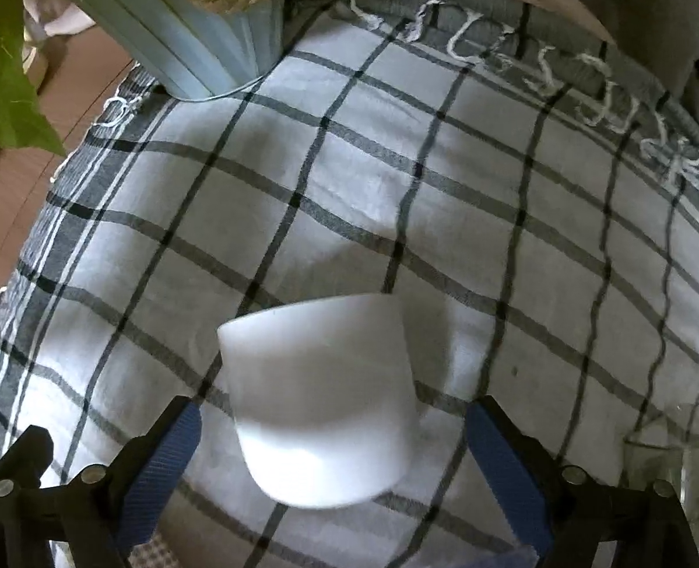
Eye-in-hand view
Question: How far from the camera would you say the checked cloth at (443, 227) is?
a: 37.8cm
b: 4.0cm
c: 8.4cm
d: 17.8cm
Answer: d

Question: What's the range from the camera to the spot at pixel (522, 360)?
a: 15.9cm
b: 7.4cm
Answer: a

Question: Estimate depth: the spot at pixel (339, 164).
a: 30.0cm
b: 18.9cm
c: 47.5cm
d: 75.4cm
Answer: b

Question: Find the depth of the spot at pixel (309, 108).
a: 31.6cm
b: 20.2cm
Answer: b

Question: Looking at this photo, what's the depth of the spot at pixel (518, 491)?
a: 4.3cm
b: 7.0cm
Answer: b

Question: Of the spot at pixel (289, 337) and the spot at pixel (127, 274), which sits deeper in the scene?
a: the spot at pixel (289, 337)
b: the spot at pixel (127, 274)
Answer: b

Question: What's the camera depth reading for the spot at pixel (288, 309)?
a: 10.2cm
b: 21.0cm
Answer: a

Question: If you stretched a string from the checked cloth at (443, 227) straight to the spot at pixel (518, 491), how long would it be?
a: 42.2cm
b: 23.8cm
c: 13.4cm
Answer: c

